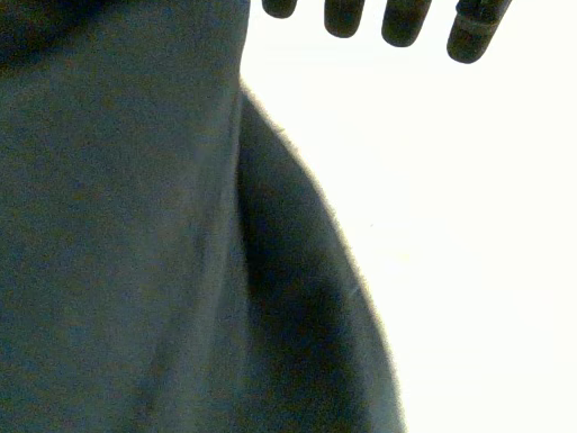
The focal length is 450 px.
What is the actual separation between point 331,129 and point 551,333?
0.334 m

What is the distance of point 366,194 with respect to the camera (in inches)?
20.38

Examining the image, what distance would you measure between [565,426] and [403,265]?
24.2cm

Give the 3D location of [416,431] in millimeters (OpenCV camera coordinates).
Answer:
(140, 236, 504)

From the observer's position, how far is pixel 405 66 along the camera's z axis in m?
0.526

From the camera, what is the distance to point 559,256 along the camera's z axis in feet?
1.692

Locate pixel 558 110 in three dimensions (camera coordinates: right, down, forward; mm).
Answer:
(313, -123, 525)

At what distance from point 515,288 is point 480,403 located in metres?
0.132

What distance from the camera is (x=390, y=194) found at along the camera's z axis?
518mm

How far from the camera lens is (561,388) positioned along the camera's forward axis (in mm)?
508

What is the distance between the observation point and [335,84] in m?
0.524

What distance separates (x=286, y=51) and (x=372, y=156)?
16.4 centimetres

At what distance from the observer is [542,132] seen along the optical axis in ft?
1.717

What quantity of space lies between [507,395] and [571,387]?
6.9cm

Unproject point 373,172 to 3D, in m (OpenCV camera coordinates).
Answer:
(0.099, -0.051, 0.519)

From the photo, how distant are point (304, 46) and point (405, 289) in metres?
0.308

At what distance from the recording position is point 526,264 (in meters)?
0.515

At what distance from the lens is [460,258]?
51.5 centimetres
